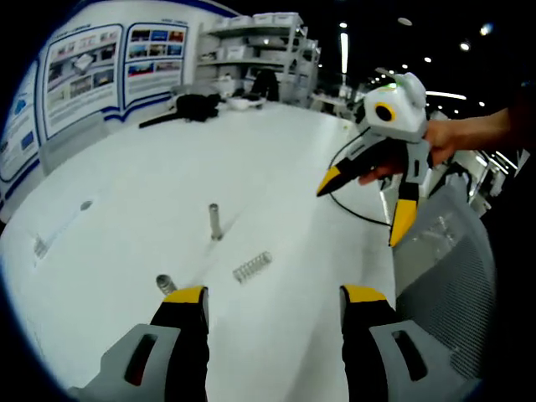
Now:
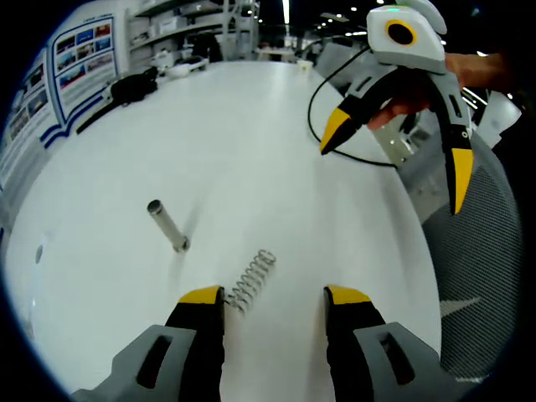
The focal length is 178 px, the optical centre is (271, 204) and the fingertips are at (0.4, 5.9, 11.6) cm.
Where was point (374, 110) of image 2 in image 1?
[364, 170]
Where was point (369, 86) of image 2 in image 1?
[361, 152]
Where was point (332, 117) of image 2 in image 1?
[328, 172]
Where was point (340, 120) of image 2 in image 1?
[333, 174]
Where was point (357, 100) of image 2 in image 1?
[349, 161]
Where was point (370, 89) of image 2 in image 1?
[361, 154]
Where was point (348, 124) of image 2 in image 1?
[339, 178]
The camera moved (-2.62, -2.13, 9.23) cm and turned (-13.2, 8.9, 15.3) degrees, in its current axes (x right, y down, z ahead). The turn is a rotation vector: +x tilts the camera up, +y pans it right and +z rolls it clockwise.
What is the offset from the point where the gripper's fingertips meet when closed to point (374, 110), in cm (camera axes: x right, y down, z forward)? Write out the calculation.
In image 1: (364, 170)
Lens distortion: too large to triangulate
Estimated depth ≈ 13.8 cm
Right of the camera ≈ 10.4 cm
Down from the camera ≈ -9.4 cm
From the fingertips = (right, down, depth) - fingertips = (10.4, -9.4, 13.8) - (0.4, 5.9, 11.6) = (10.0, -15.3, 2.2) cm
Between the fingers? no
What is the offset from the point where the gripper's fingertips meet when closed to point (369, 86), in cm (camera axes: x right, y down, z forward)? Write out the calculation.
In image 1: (361, 152)
Lens distortion: too large to triangulate
Estimated depth ≈ 12.4 cm
Right of the camera ≈ 9.6 cm
Down from the camera ≈ -11.4 cm
From the fingertips = (right, down, depth) - fingertips = (9.6, -11.4, 12.4) - (0.4, 5.9, 11.6) = (9.2, -17.3, 0.8) cm
Between the fingers? no
